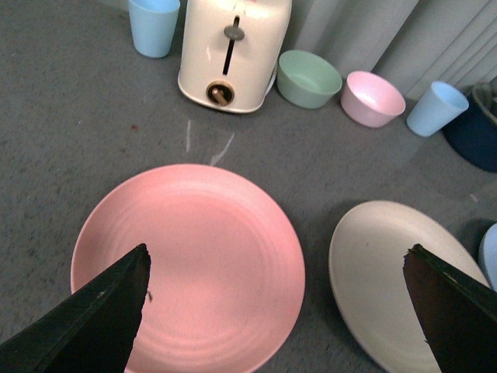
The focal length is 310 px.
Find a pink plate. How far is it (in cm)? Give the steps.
Position in the image: (228, 276)
Edges: (71, 268), (304, 268)
Size in pixels = 304 - 71 = 233 px
Real size ≈ 22.0 cm
Depth = focal length * real size / size in pixels = 310 * 22.0 / 233 = 29.3 cm
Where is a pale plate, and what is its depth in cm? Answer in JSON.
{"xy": [373, 236], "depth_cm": 40.4}
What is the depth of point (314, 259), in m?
0.368
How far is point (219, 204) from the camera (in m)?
0.374
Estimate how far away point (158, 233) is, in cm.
33.2
